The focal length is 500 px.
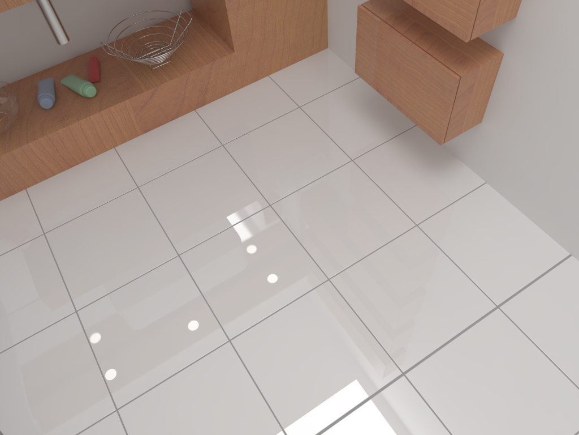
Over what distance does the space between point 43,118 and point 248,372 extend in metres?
1.12

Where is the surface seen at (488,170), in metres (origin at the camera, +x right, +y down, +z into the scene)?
(0.63, -0.15, 1.60)

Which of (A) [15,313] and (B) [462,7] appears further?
(A) [15,313]

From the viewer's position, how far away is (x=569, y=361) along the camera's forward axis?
128cm

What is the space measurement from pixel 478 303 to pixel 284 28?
1.21m

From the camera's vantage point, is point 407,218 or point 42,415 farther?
point 407,218

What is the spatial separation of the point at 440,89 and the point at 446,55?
9 centimetres

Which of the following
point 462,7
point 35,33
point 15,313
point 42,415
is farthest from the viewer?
point 35,33

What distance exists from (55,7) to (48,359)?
119cm

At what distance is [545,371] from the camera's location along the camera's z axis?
1.27 meters

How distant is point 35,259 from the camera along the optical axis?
1583 millimetres

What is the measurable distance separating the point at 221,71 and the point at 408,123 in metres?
0.72

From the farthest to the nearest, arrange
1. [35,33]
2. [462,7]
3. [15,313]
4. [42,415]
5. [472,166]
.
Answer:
[35,33], [472,166], [15,313], [42,415], [462,7]

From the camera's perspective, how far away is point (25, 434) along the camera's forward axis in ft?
4.17

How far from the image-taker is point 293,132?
183 cm

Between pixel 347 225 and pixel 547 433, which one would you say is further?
pixel 347 225

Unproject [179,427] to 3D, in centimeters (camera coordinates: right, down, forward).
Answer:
(-28, 53, 126)

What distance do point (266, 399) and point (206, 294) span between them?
355 mm

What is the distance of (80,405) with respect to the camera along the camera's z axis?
1306 mm

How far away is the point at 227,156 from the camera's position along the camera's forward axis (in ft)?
5.85

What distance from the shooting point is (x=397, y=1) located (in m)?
1.49

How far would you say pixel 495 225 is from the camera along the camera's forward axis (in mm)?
1535

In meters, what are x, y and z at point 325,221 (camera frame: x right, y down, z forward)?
(0.11, 0.01, 1.59)
